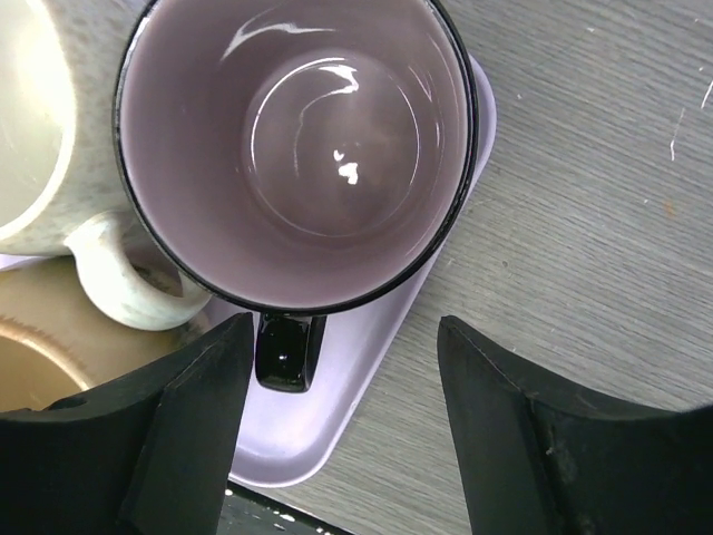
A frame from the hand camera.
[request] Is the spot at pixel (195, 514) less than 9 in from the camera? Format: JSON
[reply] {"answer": true}
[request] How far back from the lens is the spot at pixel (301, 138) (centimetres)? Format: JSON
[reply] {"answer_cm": 18.2}
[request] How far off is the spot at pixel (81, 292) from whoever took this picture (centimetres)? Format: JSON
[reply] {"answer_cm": 14.0}
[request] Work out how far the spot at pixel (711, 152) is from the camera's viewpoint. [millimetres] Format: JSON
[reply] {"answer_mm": 176}
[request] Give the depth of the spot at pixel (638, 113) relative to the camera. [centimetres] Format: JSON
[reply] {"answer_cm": 17.5}
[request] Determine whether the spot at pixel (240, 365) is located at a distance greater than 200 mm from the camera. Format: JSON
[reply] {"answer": false}
